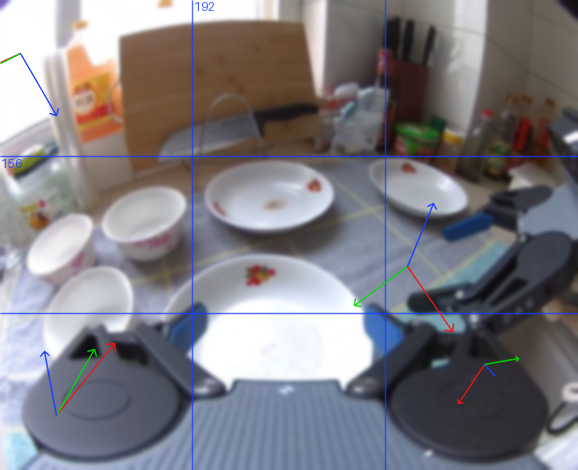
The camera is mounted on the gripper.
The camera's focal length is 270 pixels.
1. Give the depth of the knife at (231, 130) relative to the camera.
41.0 cm
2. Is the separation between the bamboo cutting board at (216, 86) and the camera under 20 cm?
no
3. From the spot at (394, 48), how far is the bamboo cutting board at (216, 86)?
44.6 cm
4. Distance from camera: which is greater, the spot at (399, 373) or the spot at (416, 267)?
the spot at (416, 267)
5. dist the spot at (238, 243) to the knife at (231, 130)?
20.4 cm
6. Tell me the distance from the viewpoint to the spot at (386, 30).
42.6 cm
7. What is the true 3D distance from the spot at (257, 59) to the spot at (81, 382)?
50.0 cm
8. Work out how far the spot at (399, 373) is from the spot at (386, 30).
65.0 cm
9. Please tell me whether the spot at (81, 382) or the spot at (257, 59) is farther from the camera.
the spot at (257, 59)
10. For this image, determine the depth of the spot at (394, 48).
48.8 cm
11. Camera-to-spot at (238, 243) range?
33.0 cm
